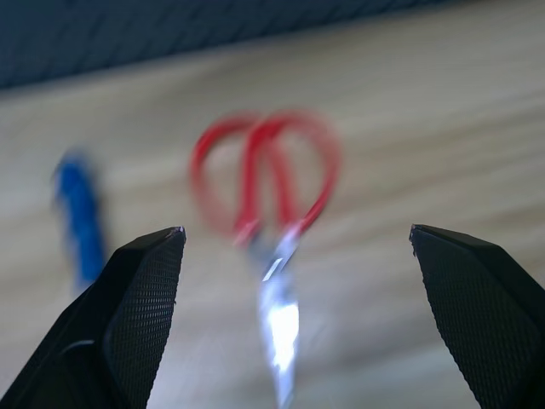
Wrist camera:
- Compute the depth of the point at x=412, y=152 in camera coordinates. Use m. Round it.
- About 0.22 m
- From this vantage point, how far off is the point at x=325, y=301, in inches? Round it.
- About 7 in
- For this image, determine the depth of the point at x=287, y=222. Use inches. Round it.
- About 8 in
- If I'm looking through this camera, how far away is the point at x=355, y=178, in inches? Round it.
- About 8 in
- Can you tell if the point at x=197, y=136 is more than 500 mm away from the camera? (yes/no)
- No
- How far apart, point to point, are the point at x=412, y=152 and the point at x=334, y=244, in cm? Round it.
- About 8 cm
